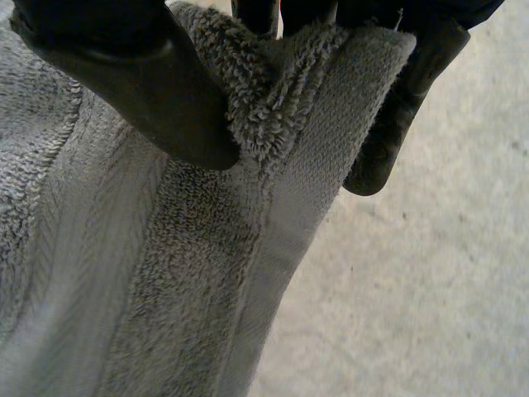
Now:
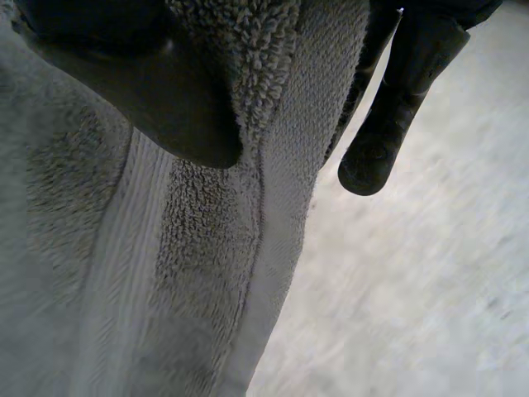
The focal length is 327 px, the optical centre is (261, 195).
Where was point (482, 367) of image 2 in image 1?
[497, 191]
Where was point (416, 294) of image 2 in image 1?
[447, 141]
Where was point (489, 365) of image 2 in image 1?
[503, 189]
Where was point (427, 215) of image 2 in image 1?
[464, 71]
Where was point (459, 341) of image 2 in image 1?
[480, 174]
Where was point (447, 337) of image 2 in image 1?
[471, 172]
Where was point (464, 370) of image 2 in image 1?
[481, 194]
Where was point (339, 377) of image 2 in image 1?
[381, 205]
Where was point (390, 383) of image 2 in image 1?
[421, 206]
